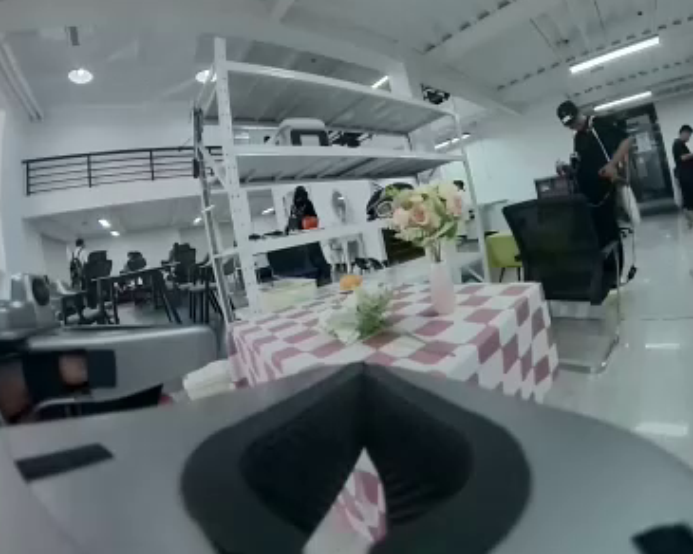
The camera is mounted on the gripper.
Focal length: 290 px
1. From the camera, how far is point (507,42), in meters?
Around 2.409 meters.
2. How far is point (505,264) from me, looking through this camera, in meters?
Around 2.619 meters.
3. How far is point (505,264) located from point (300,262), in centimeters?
About 207.2 centimeters, straight-line.
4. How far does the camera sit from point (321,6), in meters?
The depth is 1.753 meters.
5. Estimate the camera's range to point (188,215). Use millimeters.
Around 5955 millimeters.
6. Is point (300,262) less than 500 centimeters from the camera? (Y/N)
Y
